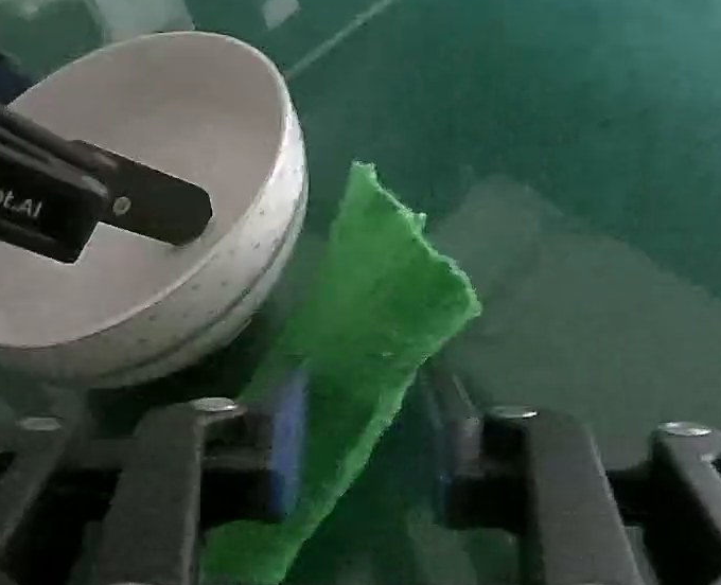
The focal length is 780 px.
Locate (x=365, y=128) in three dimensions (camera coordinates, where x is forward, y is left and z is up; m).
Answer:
(0.261, -0.002, 0.055)

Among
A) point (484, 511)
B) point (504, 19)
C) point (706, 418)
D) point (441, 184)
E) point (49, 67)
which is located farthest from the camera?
point (49, 67)

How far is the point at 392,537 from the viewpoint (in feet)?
0.589

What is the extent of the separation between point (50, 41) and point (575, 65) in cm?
25.4

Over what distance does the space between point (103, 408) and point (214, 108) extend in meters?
0.096

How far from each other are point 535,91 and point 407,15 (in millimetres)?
71

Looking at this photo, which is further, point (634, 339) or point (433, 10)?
point (433, 10)

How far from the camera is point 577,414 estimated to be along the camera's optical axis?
7.30 inches

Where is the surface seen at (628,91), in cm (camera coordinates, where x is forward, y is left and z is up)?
(24.1, -8.8, 6.4)

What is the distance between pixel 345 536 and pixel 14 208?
10.8 cm

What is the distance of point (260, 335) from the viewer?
222 mm

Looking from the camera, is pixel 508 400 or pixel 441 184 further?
pixel 441 184

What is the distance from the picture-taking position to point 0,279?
218mm

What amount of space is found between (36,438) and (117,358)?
0.099 meters

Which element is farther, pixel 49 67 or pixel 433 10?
pixel 49 67

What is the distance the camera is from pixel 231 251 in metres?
0.179

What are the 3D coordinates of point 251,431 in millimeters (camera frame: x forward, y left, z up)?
(97, 13, -18)

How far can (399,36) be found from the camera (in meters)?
0.286

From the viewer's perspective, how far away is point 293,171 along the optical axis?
195 mm

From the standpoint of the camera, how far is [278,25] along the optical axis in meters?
0.309

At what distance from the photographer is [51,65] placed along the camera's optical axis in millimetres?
341

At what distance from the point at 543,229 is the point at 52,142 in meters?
0.134

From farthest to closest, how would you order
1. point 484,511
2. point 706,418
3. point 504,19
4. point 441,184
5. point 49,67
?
1. point 49,67
2. point 504,19
3. point 441,184
4. point 706,418
5. point 484,511
